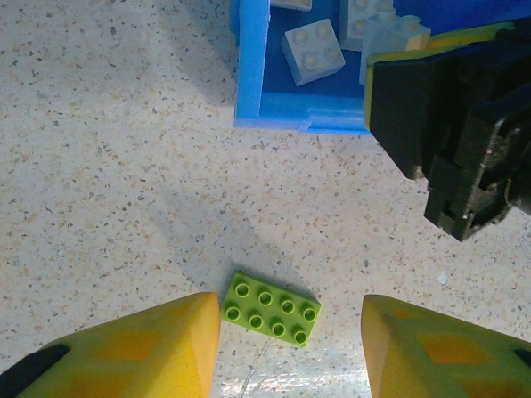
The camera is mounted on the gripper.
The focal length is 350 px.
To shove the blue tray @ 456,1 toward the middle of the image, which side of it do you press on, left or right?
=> right
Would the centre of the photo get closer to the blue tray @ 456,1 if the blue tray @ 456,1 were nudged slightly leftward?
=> yes
